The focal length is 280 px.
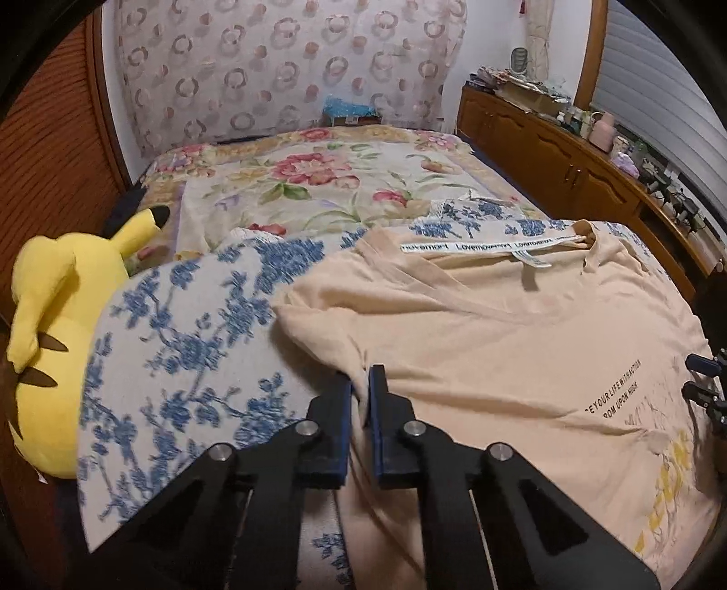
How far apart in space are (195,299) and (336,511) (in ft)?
0.479

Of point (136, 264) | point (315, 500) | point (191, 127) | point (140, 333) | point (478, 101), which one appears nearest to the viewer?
point (315, 500)

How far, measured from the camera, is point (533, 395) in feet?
0.420

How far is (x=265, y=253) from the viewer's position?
18.3cm

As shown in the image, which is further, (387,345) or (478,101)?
(478,101)

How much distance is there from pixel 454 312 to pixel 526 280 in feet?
0.245

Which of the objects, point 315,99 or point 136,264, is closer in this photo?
point 136,264

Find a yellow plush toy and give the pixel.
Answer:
(49, 344)

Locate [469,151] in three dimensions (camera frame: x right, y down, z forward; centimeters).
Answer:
(50.0, -69.8, 109.2)

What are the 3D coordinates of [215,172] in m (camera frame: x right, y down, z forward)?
(-0.527, -0.468, 0.830)

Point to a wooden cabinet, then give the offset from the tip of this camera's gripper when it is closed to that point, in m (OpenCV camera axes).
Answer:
(567, 154), offset (1.056, -0.791, 0.854)

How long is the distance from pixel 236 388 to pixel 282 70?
1880 mm

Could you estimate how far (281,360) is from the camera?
138mm

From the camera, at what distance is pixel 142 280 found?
0.164m

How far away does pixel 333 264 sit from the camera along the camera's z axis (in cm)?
16.7

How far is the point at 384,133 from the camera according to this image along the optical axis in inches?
42.09

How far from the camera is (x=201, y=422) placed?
0.112 metres

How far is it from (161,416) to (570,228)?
1.241 feet

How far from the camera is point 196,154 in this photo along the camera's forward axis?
858mm

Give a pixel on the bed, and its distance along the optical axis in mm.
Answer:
[317, 181], 780 mm
